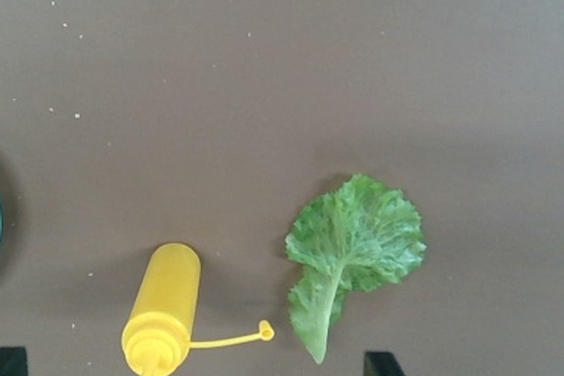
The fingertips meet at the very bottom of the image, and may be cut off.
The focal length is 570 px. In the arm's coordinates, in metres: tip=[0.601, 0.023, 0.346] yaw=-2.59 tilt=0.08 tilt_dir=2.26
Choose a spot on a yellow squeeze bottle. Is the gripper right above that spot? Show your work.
Yellow squeeze bottle: pixel (157, 333)
Where the gripper would land: (217, 146)
Offset right in the image ≈ -0.040 m
Offset up in the image ≈ -0.100 m
Image right, in the arm's axes = (cos(yaw), sin(yaw)) = (cos(-2.59), sin(-2.59)) = (-0.852, -0.524)
Image up, in the arm's axes = (-sin(yaw), cos(yaw)) = (0.524, -0.852)
Move = offset right × image right + offset up × image up = -0.040 × (-0.852, -0.524) + (-0.100) × (0.524, -0.852) = (-0.018, 0.106) m
New position = tip + move = (0.601, 0.023) + (-0.018, 0.106) = (0.583, 0.129) m
Length of the move = √((-0.018)² + 0.106²) = 0.108 m
Lined up (within 0.02 m)? 0.108 ≥ 0.02, so no
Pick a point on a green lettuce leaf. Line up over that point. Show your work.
Green lettuce leaf: pixel (358, 241)
Where the gripper would land: (217, 146)
Offset right in the image ≈ 0.123 m
Offset up in the image ≈ -0.083 m
Image right, in the arm's axes = (cos(yaw), sin(yaw)) = (cos(-2.59), sin(-2.59)) = (-0.852, -0.524)
Image up, in the arm's axes = (-sin(yaw), cos(yaw)) = (0.524, -0.852)
Move = offset right × image right + offset up × image up = 0.123 × (-0.852, -0.524) + (-0.083) × (0.524, -0.852) = (-0.148, 0.006) m
New position = tip + move = (0.601, 0.023) + (-0.148, 0.006) = (0.453, 0.029) m
Length of the move = √((-0.148)² + 0.006²) = 0.148 m
Lined up before the move (within 0.02 m)? 0.148 ≥ 0.02, so no
